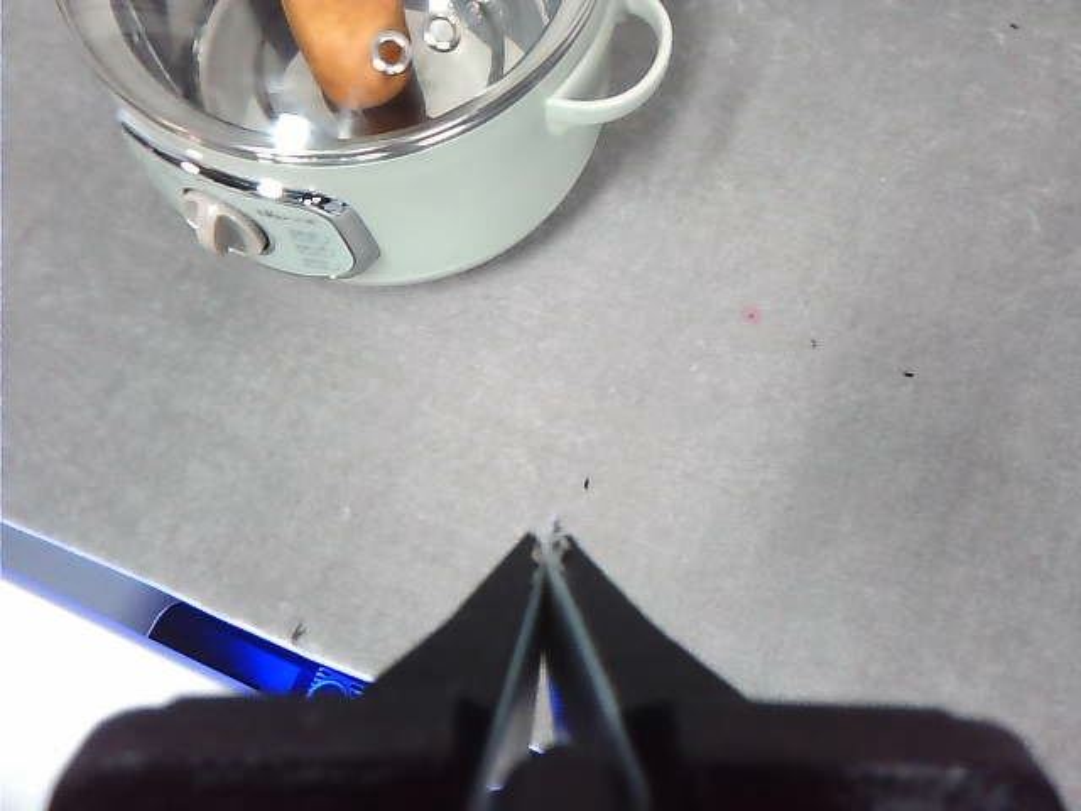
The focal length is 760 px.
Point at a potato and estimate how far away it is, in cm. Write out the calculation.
Pixel: (340, 48)
Endpoints: (303, 55), (406, 55)
Apparent size = 406 - 303 = 103 px
Actual size: about 5.0 cm
Distance from the camera = focal length * actual size / apparent size = 760 * 5.0 / 103 = 36.9 cm
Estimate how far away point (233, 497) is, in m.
0.398
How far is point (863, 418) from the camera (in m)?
0.411
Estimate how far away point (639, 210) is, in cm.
44.3
